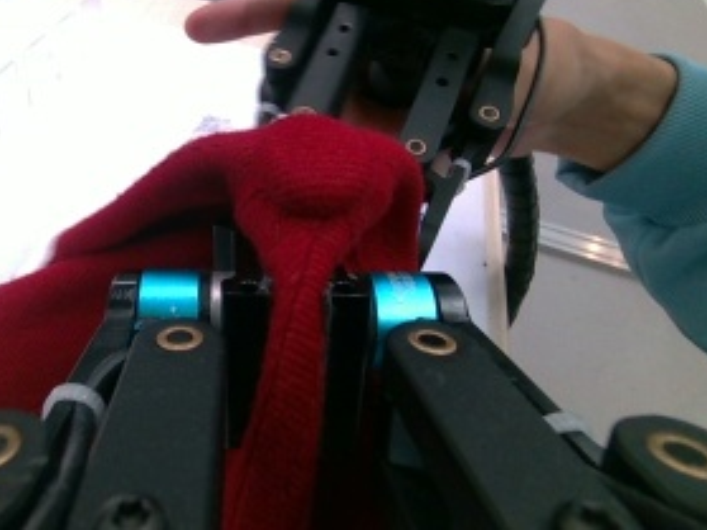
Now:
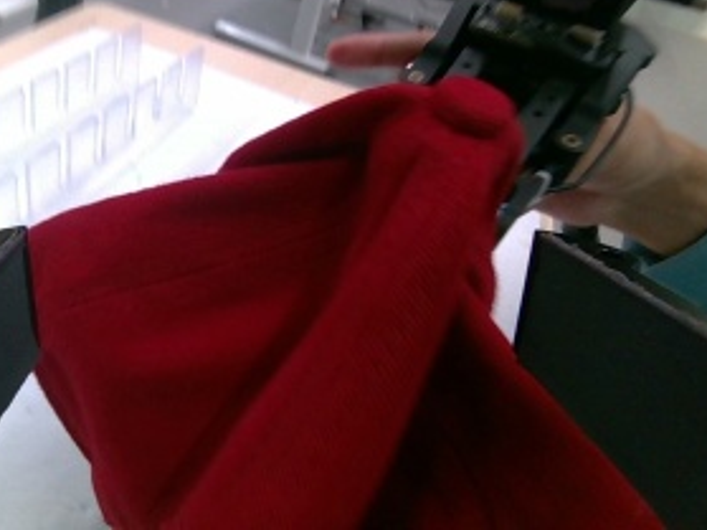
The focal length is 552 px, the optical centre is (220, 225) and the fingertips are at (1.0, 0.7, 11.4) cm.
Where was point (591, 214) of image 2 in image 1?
[524, 143]
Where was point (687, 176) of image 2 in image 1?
[619, 86]
